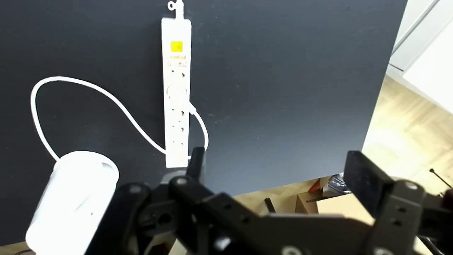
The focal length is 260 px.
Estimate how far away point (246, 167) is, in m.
0.711
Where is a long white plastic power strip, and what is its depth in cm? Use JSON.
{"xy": [177, 27], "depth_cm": 44.4}
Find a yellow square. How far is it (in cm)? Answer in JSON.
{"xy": [177, 44], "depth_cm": 45.6}
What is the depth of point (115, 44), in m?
0.465
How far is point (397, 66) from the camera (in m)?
1.006
